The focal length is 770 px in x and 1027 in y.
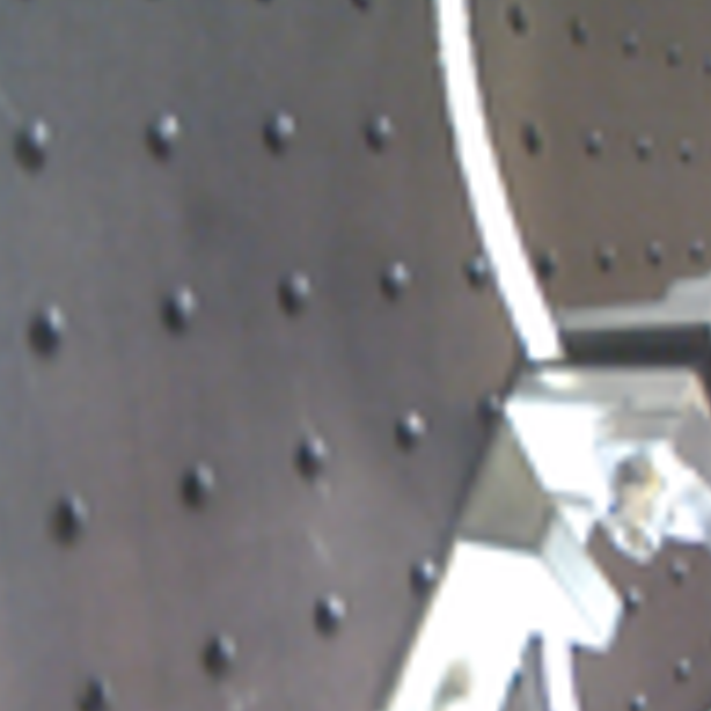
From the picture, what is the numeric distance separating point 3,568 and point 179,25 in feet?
0.265

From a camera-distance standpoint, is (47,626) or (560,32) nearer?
(47,626)

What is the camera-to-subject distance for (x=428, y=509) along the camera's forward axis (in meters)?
0.166

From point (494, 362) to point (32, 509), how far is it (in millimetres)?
106

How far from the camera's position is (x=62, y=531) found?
125 millimetres

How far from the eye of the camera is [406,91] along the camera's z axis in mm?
169

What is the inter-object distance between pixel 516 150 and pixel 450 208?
2.6 centimetres

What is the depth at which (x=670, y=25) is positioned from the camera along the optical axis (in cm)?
23.1

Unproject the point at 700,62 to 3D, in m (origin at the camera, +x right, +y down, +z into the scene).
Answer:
(0.118, -0.077, 0.240)

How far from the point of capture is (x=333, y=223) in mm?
157

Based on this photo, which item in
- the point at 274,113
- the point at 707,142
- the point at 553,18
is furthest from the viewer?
the point at 707,142

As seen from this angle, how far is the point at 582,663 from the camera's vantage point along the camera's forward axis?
0.631ft

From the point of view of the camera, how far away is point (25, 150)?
0.406 feet

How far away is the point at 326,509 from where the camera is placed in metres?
0.153

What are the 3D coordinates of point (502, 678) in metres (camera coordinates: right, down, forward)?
(0.034, 0.057, 0.172)

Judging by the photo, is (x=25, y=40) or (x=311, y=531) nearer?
(x=25, y=40)

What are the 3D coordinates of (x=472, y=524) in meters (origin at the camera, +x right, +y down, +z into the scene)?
(0.026, 0.028, 0.169)

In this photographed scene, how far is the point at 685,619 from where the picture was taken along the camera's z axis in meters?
0.220

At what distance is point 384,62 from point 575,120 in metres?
0.063

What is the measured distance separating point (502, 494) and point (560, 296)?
4.7 cm

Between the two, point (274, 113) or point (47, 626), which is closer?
point (47, 626)

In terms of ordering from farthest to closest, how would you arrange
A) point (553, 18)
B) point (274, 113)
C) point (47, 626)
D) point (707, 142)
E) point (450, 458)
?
point (707, 142)
point (553, 18)
point (450, 458)
point (274, 113)
point (47, 626)

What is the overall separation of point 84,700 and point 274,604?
39 millimetres
